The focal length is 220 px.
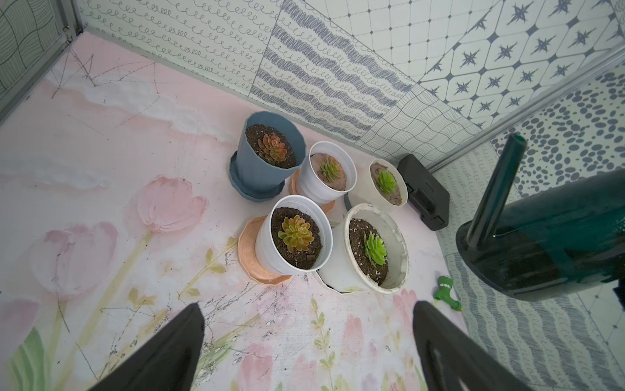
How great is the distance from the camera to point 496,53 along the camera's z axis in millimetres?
578

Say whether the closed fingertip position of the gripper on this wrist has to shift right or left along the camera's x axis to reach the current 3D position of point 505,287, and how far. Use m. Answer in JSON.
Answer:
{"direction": "right", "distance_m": 0.241}

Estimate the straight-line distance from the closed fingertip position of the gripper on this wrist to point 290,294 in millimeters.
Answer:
381

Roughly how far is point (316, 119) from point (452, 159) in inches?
23.74

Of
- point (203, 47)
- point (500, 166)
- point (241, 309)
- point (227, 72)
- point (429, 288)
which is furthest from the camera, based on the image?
point (429, 288)

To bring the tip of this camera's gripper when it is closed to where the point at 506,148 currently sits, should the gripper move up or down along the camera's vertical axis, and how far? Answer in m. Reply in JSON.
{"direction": "up", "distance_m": 0.082}

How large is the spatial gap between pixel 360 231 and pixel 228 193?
294mm

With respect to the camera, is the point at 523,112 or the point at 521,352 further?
the point at 523,112

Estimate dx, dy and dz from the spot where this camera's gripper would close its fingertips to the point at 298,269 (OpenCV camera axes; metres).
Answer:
(-0.016, 0.067, 0.249)

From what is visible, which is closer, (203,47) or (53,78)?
(53,78)

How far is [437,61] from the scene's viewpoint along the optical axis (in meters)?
0.59

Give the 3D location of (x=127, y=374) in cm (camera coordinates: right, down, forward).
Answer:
(-5.0, 4.8, 6.1)

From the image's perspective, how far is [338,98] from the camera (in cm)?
66.8

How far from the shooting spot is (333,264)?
1.425 feet

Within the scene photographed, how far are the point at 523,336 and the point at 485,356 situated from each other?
0.86 metres

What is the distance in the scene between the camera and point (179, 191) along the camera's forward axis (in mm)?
423

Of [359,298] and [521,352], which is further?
[521,352]

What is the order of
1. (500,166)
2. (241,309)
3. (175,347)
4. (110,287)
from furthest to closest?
(241,309)
(110,287)
(500,166)
(175,347)

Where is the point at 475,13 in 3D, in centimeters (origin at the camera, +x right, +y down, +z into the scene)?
(38.4, -37.9, 50.0)

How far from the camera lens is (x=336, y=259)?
1.388 feet

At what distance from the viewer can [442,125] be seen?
77.7 cm

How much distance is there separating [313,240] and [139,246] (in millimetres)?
292

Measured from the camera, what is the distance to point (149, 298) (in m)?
0.33

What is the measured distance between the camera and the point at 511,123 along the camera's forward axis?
0.75m

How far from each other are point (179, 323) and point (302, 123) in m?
0.71

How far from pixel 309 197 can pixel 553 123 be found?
31.02 inches

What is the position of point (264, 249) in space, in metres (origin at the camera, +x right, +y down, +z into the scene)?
(-0.075, 0.093, 0.371)
